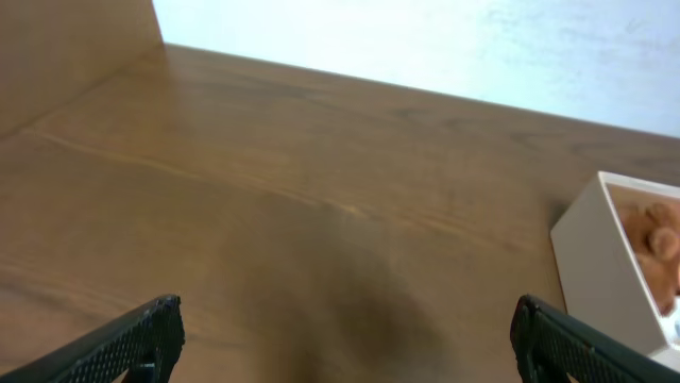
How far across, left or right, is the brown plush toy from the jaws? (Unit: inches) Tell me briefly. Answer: Looks like 11.4 inches right.
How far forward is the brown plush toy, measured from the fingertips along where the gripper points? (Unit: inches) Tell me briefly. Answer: 8.0 inches.
